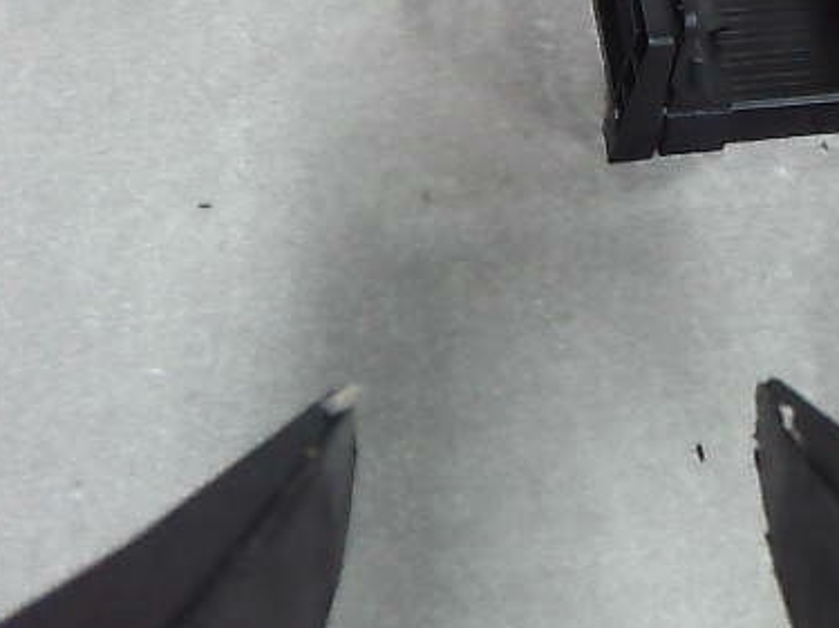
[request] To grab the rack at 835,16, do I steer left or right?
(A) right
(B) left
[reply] (A) right
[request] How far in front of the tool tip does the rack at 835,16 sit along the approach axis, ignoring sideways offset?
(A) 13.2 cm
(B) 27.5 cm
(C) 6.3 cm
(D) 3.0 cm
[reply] (B) 27.5 cm
